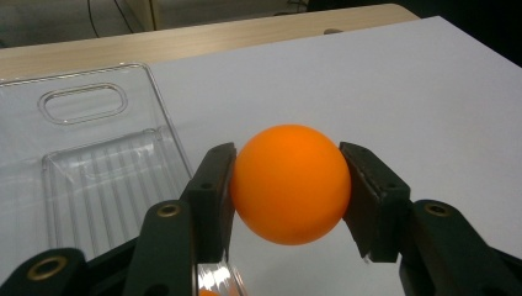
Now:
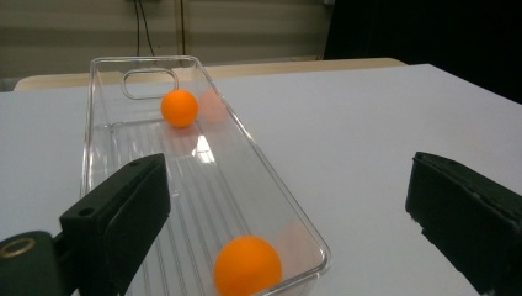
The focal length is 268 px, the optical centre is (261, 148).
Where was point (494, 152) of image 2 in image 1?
[506, 155]
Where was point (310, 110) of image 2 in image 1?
[302, 105]
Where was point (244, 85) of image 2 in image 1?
[219, 68]
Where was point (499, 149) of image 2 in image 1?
[512, 150]
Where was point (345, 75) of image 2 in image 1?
[343, 42]
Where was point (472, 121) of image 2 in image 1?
[484, 108]
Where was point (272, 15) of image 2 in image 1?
out of view
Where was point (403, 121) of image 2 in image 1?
[409, 115]
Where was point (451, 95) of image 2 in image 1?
[463, 67]
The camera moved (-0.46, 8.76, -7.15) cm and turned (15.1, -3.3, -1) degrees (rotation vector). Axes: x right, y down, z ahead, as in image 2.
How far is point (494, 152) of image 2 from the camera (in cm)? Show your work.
Match in image 1: (506, 155)
Lens distortion: small
Corrected for the turn = (506, 155) rotated by (-15.1, 3.3, 1) degrees = (548, 236)
Disparity in y = 236 - 152 = 84 px
Pixels from centre = 236 - 148 = 88 px
Depth = (focal length * move down - pixels from centre * move ahead) / disparity = (268 * 8.76 - 88 * (-7.15)) / 84 = (2347.68 - (-629.2)) / 84 = 2976.88 / 84 = 35.4 cm
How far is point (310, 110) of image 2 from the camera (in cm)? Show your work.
Match in image 1: (302, 105)
Lens distortion: small
Corrected for the turn = (302, 105) rotated by (-15.1, 3.3, 1) degrees = (318, 177)
Disparity in y = 177 - 110 = 67 px
Pixels from centre = 177 - 148 = 29 px
Depth = (focal length * move down - pixels from centre * move ahead) / disparity = (268 * 8.76 - 29 * (-7.15)) / 67 = (2347.68 - (-207.35)) / 67 = 2555.03 / 67 = 38.1 cm
